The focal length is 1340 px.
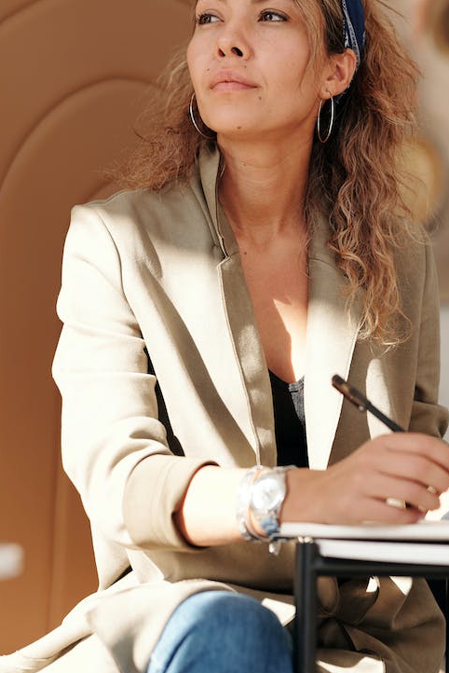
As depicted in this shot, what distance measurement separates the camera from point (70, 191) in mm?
2098

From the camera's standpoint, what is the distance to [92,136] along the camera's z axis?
2141 mm

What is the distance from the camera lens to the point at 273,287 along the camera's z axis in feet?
5.89

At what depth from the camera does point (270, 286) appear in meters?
1.80

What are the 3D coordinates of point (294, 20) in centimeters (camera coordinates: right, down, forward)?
(9, -43, 179)

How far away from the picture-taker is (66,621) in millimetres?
1561

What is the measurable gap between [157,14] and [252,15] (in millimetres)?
511

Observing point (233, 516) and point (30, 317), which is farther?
point (30, 317)

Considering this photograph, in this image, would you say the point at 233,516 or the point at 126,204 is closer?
the point at 233,516

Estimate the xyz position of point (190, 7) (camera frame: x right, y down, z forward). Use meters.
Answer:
(-0.06, -0.57, 2.31)

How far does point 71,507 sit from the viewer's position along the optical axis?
2.06 m

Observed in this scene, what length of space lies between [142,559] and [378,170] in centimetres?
70

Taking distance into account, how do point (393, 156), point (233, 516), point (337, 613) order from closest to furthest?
point (233, 516), point (337, 613), point (393, 156)

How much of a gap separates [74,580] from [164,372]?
570 millimetres

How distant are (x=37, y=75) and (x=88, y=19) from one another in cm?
15

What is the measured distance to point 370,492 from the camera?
1246mm

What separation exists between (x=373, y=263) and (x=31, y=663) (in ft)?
2.25

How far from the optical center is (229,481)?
4.37 ft

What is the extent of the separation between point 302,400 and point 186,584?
0.35m

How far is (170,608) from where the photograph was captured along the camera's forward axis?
1404 millimetres

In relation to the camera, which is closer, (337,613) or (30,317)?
(337,613)

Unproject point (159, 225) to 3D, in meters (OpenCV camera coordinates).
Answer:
(-0.08, -0.14, 1.72)

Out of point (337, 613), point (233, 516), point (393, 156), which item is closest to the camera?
point (233, 516)
